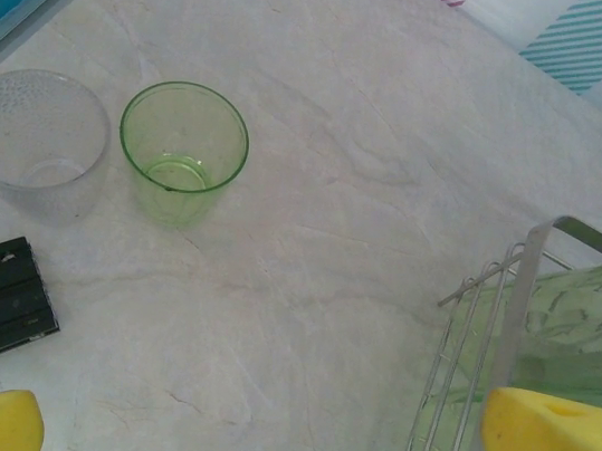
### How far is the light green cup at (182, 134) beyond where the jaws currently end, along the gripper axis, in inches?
approximately 9.8 inches

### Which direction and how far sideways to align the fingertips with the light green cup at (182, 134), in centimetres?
left by 5.4 centimetres

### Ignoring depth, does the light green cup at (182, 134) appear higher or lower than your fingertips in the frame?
higher

